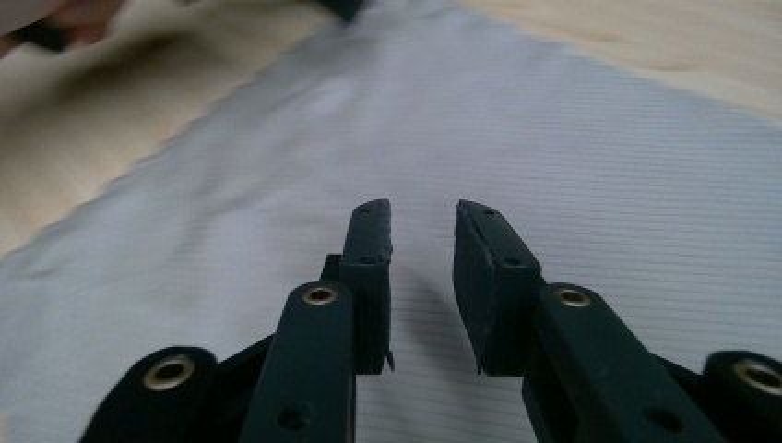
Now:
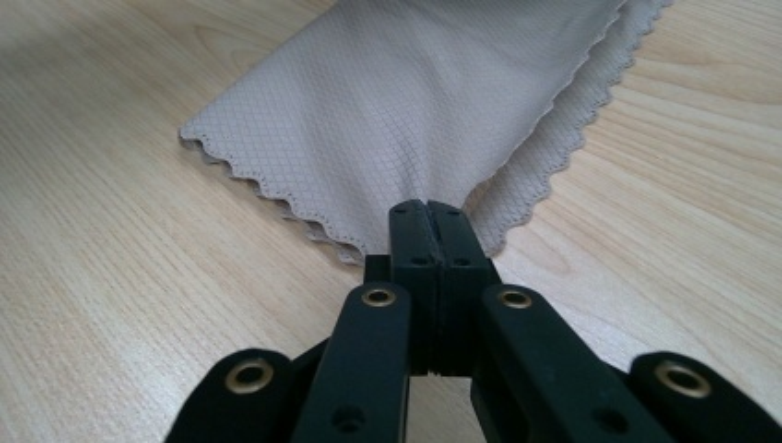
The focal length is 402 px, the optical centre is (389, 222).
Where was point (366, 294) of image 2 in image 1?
on the gripper
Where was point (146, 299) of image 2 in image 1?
out of view
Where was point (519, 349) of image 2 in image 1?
on the gripper
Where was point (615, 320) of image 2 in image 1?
out of view
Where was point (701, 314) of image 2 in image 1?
out of view
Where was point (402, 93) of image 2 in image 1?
hidden
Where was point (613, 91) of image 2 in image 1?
hidden
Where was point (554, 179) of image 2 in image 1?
out of view
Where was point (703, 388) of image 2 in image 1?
on the gripper
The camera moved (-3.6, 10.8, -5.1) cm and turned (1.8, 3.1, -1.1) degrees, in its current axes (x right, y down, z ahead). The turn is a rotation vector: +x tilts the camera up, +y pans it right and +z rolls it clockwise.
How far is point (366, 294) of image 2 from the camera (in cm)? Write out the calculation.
Match in image 1: it moves with the camera, so can't triangulate
Depth by eye: about 7.4 cm
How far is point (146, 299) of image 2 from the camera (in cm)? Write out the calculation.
Match in image 1: out of view, so can't triangulate
Depth by eye: about 12.1 cm
